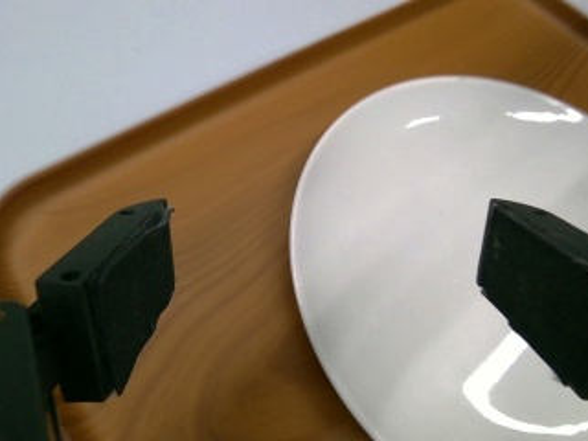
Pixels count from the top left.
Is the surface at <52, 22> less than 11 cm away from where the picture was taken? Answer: no
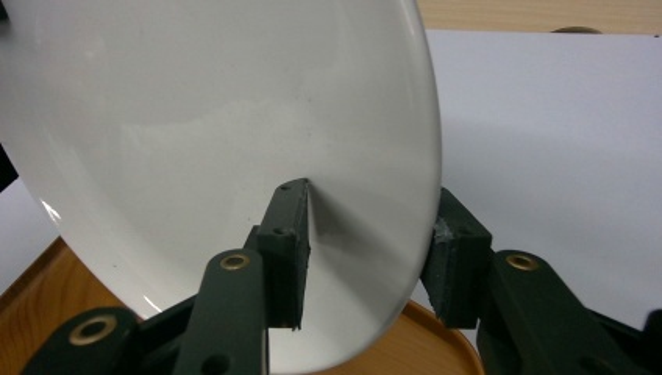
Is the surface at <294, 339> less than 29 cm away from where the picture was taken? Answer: yes
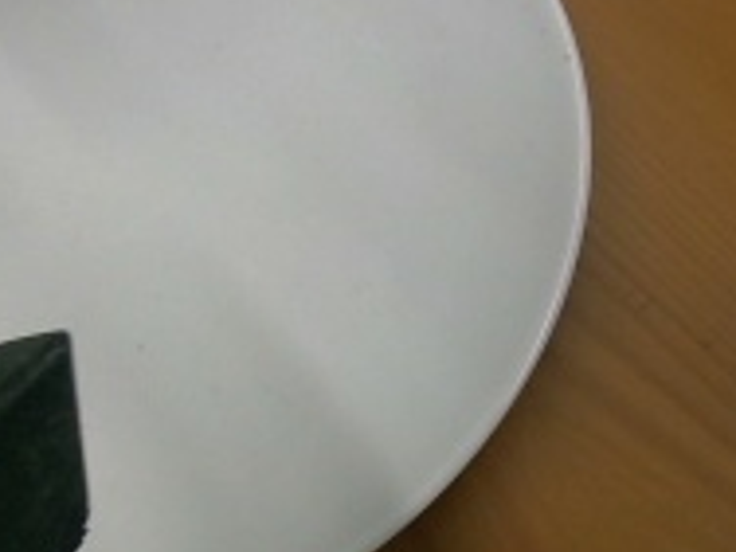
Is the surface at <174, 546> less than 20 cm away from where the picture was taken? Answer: yes
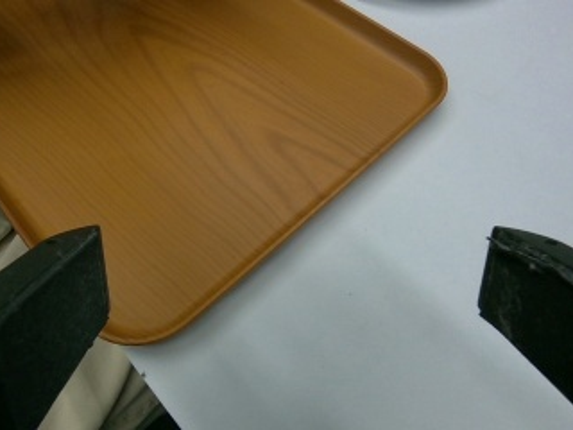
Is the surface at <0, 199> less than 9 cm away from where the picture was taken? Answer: no
